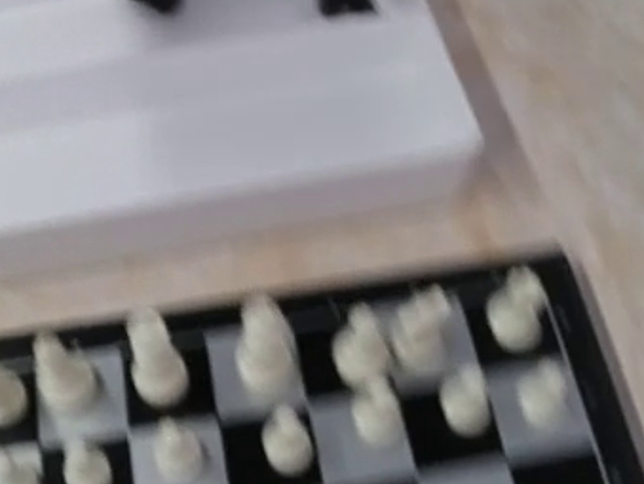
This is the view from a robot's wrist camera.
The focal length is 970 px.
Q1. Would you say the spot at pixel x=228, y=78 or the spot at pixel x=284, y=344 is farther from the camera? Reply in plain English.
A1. The spot at pixel x=228, y=78 is more distant.

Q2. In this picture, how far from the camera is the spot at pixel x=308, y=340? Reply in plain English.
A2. Its depth is about 0.349 m.

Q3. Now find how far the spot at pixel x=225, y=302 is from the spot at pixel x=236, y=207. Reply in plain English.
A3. Best guess: 0.038 m.

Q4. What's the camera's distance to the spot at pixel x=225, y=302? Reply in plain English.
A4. Its depth is about 0.358 m.

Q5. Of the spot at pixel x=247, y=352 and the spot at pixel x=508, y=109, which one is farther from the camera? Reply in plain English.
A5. Farther: the spot at pixel x=508, y=109

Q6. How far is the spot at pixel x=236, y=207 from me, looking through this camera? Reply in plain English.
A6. The spot at pixel x=236, y=207 sits about 0.369 m away.

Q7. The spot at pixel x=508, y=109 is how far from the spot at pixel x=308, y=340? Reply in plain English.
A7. Close to 0.153 m.

